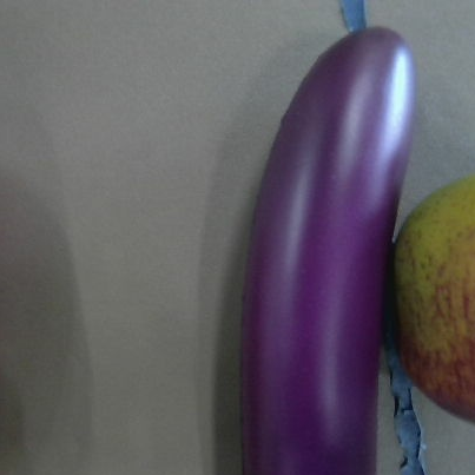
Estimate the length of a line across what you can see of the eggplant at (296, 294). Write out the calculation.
Physical size ≈ 3.9 cm
Opposite edges: (245, 290), (382, 302)
Apparent size = √((382 − 245)² + (302 − 290)²) = 138 px
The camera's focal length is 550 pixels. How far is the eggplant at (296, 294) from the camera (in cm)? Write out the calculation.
Distance = focal length × physical size ÷ apparent size = 550 × 3.9 ÷ 138 = 15.5 cm
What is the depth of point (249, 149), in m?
0.187
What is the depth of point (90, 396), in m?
0.185
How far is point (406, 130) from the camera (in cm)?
16.0
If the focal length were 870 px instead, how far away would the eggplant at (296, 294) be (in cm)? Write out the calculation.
Distance = focal length × physical size ÷ apparent size = 870 × 3.9 ÷ 138 = 24.6 cm
